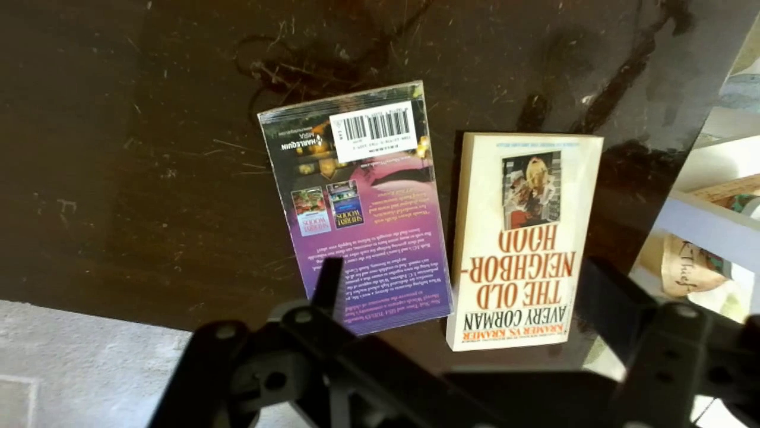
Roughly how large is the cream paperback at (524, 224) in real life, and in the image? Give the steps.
Real size ~ 17.7 cm
Endpoints: (514, 347), (533, 133)
Size in pixels = sqrt((533 - 514)**2 + (347 - 133)**2) = 215 px
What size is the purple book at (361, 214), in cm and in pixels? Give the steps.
Real size ~ 17.5 cm
Endpoints: (339, 95), (384, 330)
Size in pixels = sqrt((384 - 339)**2 + (330 - 95)**2) = 239 px
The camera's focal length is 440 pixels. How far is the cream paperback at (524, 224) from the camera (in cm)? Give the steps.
Distance = focal length * real size / size in pixels = 440 * 17.7 / 215 = 36.2 cm
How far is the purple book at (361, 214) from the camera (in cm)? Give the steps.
Distance = focal length * real size / size in pixels = 440 * 17.5 / 239 = 32.2 cm
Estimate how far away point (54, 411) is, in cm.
109.4
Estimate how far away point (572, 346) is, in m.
0.40
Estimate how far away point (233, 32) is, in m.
0.28
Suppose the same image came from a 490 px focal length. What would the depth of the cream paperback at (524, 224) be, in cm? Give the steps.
Distance = focal length * real size / size in pixels = 490 * 17.7 / 215 = 40.3 cm
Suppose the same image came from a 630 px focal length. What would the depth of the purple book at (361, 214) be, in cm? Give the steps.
Distance = focal length * real size / size in pixels = 630 * 17.5 / 239 = 46.1 cm
